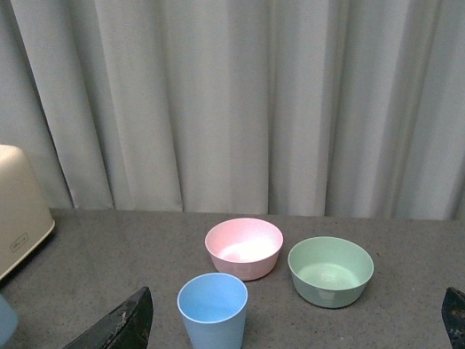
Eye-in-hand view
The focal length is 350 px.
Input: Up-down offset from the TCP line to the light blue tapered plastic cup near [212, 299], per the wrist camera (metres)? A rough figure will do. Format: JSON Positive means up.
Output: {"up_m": -0.23}
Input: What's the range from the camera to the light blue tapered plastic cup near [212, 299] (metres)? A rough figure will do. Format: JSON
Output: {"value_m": 0.43}
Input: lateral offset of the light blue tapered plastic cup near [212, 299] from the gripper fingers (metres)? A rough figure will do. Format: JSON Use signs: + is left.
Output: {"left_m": 0.07}
